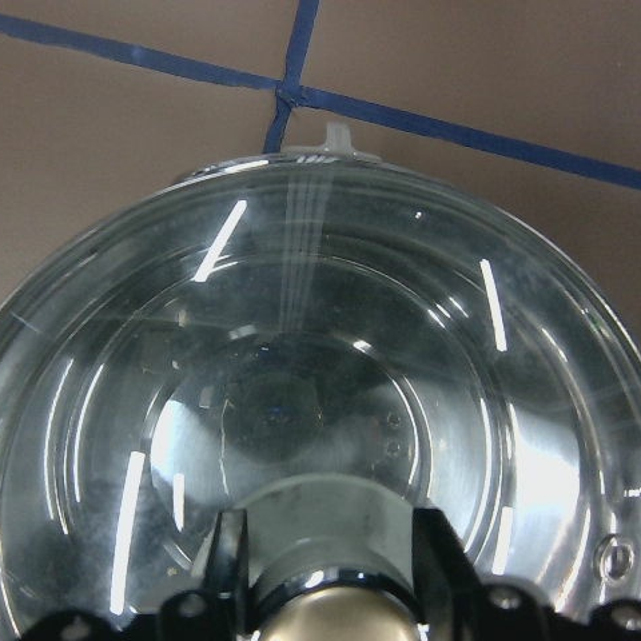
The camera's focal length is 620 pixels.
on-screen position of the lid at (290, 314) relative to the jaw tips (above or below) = above
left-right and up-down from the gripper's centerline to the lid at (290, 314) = 9 mm to the left / 52 mm up
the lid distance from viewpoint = 225 mm
